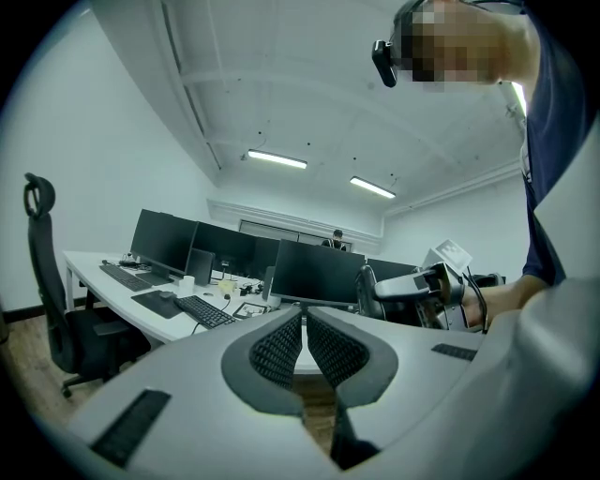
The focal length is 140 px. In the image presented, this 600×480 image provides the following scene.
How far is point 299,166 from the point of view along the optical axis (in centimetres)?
263.9

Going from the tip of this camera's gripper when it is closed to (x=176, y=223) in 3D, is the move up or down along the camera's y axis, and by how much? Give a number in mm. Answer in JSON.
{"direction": "up", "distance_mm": 153}

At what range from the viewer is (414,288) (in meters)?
0.153

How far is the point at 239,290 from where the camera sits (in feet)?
2.771

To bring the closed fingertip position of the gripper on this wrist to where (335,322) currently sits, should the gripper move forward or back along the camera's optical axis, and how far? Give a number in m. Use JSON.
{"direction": "back", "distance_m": 0.032}

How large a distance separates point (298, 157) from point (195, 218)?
280.1 centimetres

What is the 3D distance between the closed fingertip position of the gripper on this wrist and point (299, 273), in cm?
66.8

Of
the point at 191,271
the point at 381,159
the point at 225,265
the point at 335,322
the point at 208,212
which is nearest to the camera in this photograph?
the point at 335,322

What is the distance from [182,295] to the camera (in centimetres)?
63.8

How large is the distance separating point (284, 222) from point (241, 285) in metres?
2.685

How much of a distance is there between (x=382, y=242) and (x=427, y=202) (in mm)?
1772

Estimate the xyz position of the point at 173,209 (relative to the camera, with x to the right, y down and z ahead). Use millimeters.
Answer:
(-2273, -541, 2008)

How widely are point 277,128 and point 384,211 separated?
3.761m

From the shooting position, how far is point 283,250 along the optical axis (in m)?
0.778

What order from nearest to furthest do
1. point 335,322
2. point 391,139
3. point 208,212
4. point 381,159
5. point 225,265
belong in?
point 335,322 < point 225,265 < point 391,139 < point 381,159 < point 208,212

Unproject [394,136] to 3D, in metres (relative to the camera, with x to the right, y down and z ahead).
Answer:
(1.714, -1.910, 1.994)

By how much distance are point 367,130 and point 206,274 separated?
3167mm

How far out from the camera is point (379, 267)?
1.311 meters

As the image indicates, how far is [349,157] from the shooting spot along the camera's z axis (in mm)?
2839

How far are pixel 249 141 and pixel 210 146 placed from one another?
1.119m

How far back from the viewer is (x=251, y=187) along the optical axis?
11.887 feet

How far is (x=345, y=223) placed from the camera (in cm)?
386.4

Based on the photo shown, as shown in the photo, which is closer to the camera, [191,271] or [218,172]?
[191,271]

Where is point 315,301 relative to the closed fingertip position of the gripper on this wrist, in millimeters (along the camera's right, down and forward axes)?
(70, 286, 631)

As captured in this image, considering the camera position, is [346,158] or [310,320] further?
[346,158]

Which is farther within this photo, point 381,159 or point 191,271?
point 381,159

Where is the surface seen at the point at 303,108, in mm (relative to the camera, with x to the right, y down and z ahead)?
(36, -2257, 1916)
